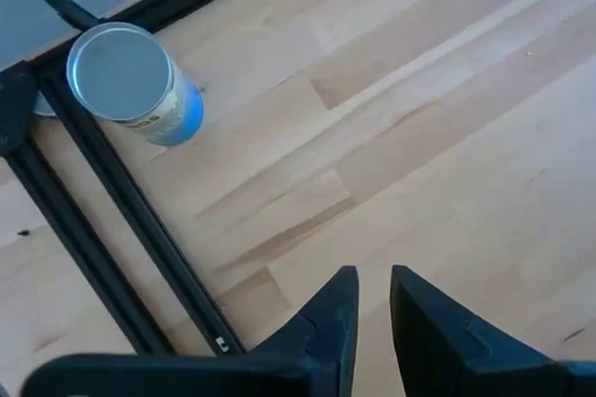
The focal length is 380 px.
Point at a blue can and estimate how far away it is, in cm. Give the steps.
Location: (133, 80)
Opposite edges: (119, 122), (157, 41)
Size in the image = √((157 − 119)² + (122 − 41)²) = 89 px
Physical size ≈ 6.3 cm
Depth = focal length × physical size ÷ size in the image = 380 × 6.3 ÷ 89 = 26.9 cm
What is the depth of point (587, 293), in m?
0.404
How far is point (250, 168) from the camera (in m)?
0.364
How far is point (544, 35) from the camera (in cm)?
39.9
